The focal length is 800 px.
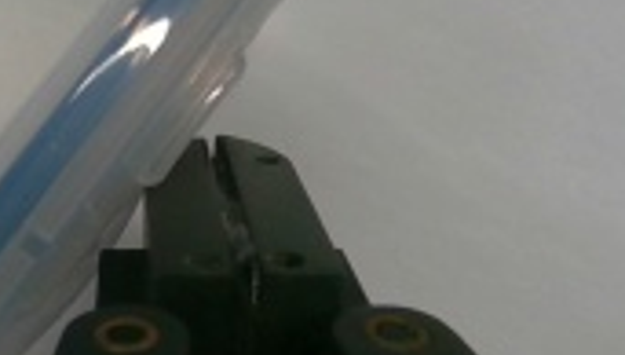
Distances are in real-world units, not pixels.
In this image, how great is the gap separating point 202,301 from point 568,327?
0.353 ft

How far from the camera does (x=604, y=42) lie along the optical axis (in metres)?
0.181

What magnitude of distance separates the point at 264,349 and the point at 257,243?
1.1 centimetres

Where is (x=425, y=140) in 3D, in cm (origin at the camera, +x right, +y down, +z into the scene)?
(2.2, -0.8, 17.2)

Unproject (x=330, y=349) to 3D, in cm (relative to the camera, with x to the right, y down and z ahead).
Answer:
(0.1, 1.6, 7.4)

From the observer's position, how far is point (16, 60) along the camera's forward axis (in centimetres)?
16.2

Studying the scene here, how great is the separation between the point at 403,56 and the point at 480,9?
2.0cm

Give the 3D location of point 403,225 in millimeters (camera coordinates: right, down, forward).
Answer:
(17, 10, 168)

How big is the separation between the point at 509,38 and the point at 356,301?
11.0 cm

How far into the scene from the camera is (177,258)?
8.1cm

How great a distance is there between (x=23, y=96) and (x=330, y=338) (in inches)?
4.35

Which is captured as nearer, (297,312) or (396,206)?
(297,312)

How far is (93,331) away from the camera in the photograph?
6.9cm

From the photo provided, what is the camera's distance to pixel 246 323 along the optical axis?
80 mm

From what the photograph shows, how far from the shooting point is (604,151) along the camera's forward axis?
176 millimetres

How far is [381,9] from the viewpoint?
177 millimetres

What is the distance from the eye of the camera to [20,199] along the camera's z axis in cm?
9.2

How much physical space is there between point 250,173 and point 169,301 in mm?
28

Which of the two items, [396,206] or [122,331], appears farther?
[396,206]

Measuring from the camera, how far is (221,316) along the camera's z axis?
8.0 cm
